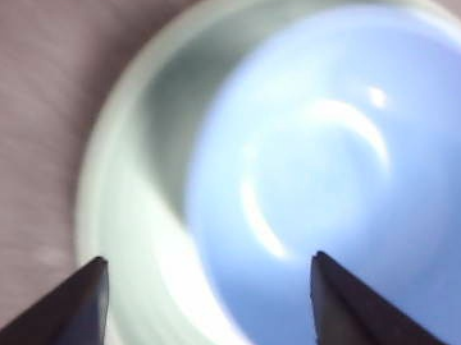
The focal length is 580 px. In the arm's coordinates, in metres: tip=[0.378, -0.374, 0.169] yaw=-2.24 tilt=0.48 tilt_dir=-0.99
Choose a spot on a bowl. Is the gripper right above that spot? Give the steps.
Bowl: at (372, 138)
Going straight down, the gripper lands at: (166, 231)
Error right in the image ≈ 0.094 m
Error up in the image ≈ 0.040 m
Image right, in the arm's axes = (cos(yaw), sin(yaw)) = (cos(-2.24), sin(-2.24)) = (-0.620, -0.784)
Image up, in the arm's axes = (-sin(yaw), cos(yaw)) = (0.784, -0.620)
Move = error right × image right + error up × image up = 0.094 × (-0.620, -0.784) + 0.040 × (0.784, -0.620) = (-0.027, -0.098) m
New position = tip + move = (0.378, -0.374) + (-0.027, -0.098) = (0.351, -0.472) m
Distance to move = √((-0.027)² + (-0.098)²) = 0.102 m
Lined up (within 0.02 m)? 0.102 ≥ 0.02, so no
